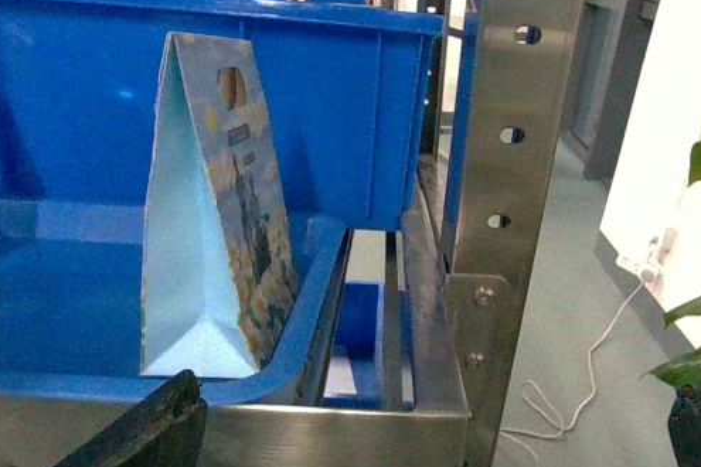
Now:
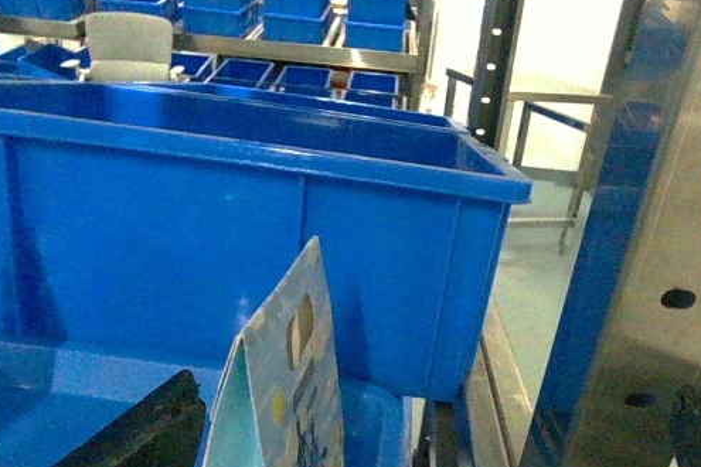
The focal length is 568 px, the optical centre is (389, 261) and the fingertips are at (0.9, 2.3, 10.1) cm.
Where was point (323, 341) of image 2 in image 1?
[259, 125]
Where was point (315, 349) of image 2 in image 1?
[251, 121]
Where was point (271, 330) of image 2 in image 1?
[201, 54]
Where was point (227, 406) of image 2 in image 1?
[167, 101]
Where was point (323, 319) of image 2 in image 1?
[257, 104]
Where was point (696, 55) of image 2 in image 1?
out of view
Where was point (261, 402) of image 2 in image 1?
[193, 96]
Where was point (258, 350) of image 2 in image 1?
[188, 57]
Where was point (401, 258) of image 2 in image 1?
[336, 94]
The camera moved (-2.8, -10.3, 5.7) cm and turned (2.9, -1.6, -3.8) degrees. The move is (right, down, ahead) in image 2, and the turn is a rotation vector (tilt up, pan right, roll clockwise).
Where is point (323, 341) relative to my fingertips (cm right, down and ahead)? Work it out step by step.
In image 1: (259, 125)
Lens distortion: small
Corrected for the turn = (259, 125) rotated by (-2.9, 1.6, 3.8) degrees = (285, 148)
Shift in y = 148 - 341 = -193 px
Pixels from centre = 148 - 261 = -113 px
Depth = (focal length * move down - pixels from centre * move ahead) / shift = (568 * (-10.3) - (-113) * 5.7) / (-193) = (-5850.4 - (-644.1)) / (-193) = -5206.3 / (-193) = 27.0 cm
Right of the camera = (x - centre x) * depth / focal length = (323 - 389) * 27.0 / 568 = -3.1 cm
Down from the camera = (y - centre y) * depth / focal length = (341 - 261) * 27.0 / 568 = 3.8 cm
From the fingertips = (right, down, depth) - fingertips = (-3.1, 3.8, 27.0) - (0.9, 2.3, 10.1) = (-4.0, 1.5, 16.9) cm
Between the fingers? no
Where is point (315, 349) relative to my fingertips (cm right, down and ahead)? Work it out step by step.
In image 1: (251, 121)
Lens distortion: small
Corrected for the turn = (251, 121) rotated by (-2.9, 1.6, 3.8) degrees = (278, 144)
Shift in y = 144 - 349 = -205 px
Pixels from centre = 144 - 261 = -117 px
Depth = (focal length * move down - pixels from centre * move ahead) / shift = (568 * (-10.3) - (-117) * 5.7) / (-205) = (-5850.4 - (-666.9)) / (-205) = -5183.5 / (-205) = 25.3 cm
Right of the camera = (x - centre x) * depth / focal length = (315 - 389) * 25.3 / 568 = -3.3 cm
Down from the camera = (y - centre y) * depth / focal length = (349 - 261) * 25.3 / 568 = 3.9 cm
From the fingertips = (right, down, depth) - fingertips = (-3.3, 3.9, 25.3) - (0.9, 2.3, 10.1) = (-4.2, 1.6, 15.2) cm
Between the fingers? no
